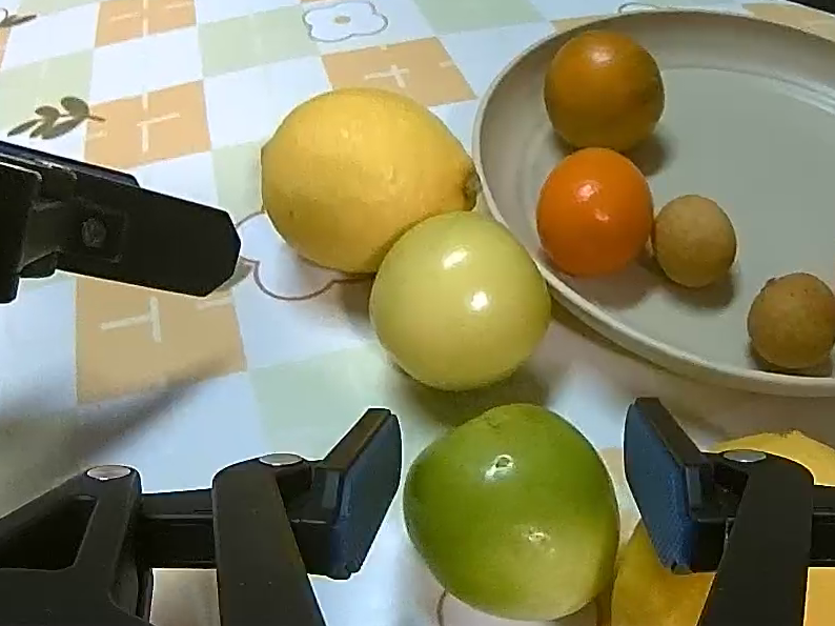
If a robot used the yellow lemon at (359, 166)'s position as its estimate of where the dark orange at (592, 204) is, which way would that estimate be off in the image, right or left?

Left.

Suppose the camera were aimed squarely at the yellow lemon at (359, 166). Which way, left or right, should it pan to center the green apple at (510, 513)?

Right.

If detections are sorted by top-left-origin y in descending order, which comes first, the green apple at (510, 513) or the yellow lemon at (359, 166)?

The green apple.

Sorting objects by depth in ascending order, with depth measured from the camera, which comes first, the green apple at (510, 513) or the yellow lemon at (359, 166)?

The green apple.

